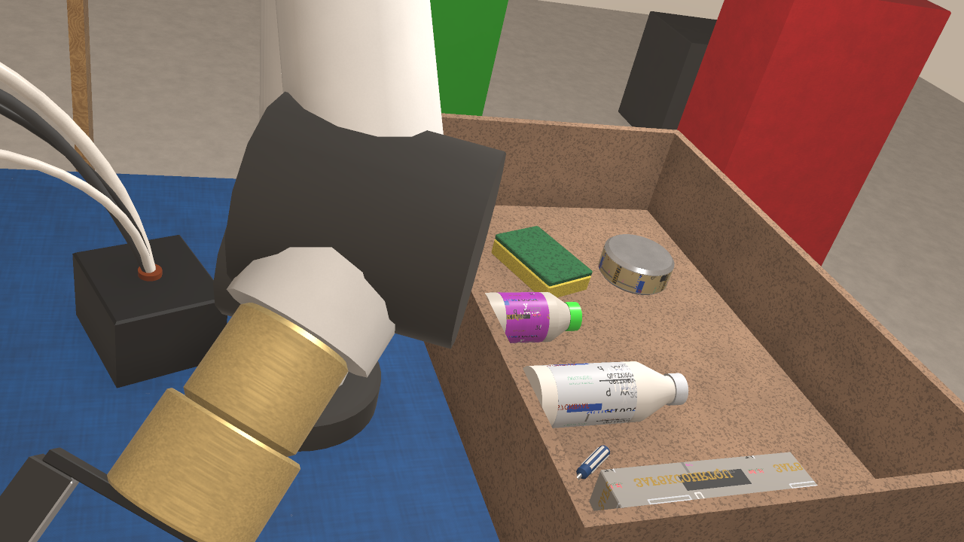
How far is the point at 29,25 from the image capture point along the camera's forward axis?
357.0cm

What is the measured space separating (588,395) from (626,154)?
460 millimetres

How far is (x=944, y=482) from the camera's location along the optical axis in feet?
2.09

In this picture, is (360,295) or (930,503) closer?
(360,295)

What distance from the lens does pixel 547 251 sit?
0.97 m

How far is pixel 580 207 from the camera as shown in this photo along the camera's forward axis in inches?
44.87

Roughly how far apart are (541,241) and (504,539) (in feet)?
1.38

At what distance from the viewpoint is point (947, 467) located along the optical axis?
2.404 feet

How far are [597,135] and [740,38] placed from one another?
169.3 cm

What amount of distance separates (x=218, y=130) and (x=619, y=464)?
2.73 metres

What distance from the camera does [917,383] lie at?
2.497 ft

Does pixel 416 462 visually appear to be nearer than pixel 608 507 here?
No

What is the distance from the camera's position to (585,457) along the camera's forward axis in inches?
29.40

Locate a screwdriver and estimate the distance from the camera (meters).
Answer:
(593, 462), 0.728 meters

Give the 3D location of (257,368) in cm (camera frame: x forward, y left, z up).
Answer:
(38.6, 10.1, -4.4)

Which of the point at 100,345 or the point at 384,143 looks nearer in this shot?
the point at 384,143

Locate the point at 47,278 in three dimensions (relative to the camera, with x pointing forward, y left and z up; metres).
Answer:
(0.798, 0.407, -0.007)

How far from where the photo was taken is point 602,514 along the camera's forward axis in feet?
1.76

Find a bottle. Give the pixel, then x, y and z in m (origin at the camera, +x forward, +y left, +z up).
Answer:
(603, 392), at (0.749, -0.107, -0.107)
